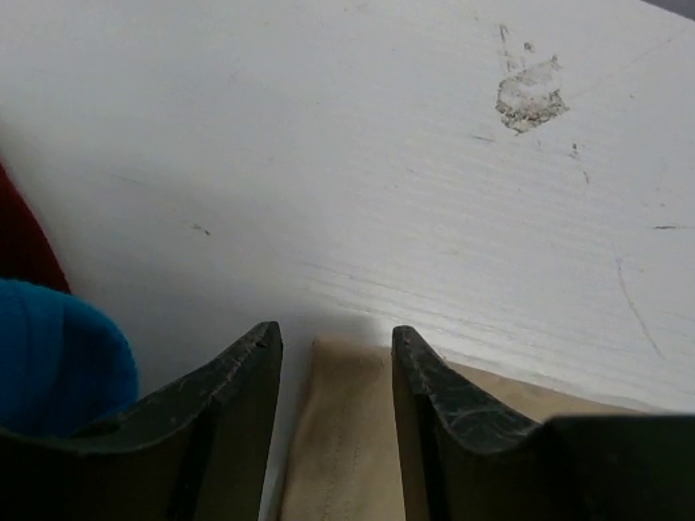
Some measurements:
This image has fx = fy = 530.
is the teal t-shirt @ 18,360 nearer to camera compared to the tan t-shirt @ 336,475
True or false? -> true
